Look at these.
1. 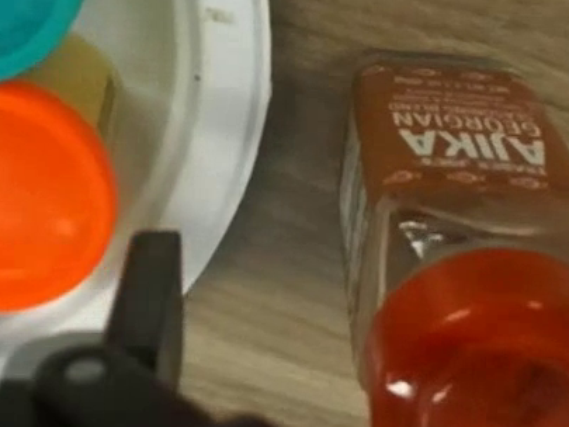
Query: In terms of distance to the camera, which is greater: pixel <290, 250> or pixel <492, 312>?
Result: Pixel <290, 250>
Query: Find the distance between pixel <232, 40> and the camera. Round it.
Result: Around 22 cm
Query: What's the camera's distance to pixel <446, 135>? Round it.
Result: Around 20 cm
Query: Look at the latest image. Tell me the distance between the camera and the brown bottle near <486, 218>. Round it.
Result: Around 18 cm
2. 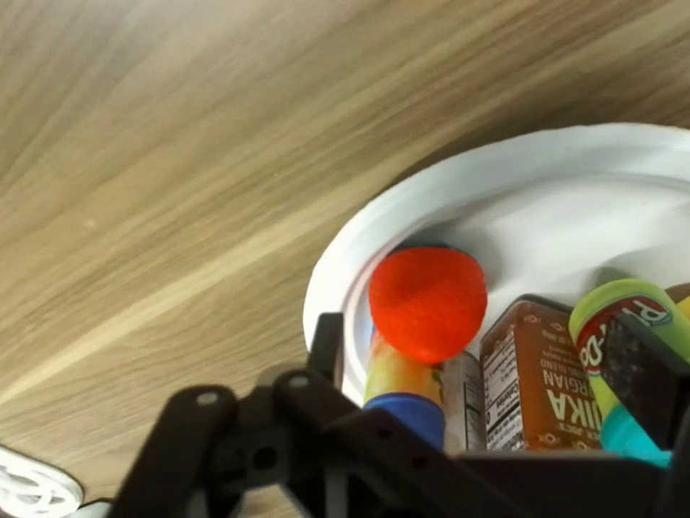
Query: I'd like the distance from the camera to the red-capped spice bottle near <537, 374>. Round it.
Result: Around 19 cm
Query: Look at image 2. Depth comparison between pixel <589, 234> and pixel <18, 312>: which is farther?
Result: Pixel <18, 312>
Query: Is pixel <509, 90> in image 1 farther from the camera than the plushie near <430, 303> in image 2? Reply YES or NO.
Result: YES
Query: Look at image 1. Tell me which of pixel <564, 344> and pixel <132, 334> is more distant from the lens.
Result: Pixel <564, 344>
